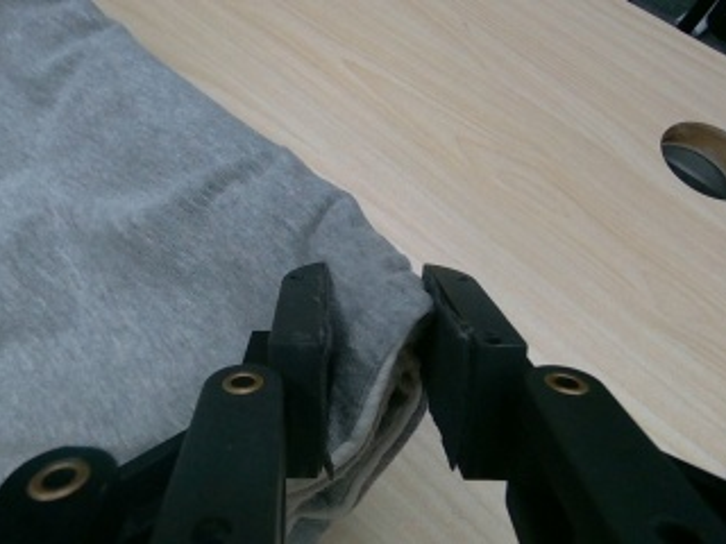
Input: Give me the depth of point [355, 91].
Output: I'd estimate 24.7 centimeters.
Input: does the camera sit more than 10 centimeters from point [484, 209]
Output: Yes
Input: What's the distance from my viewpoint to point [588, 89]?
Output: It's roughly 27.1 centimeters from the lens.
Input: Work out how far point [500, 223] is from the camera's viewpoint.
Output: Estimated at 22.2 centimeters.
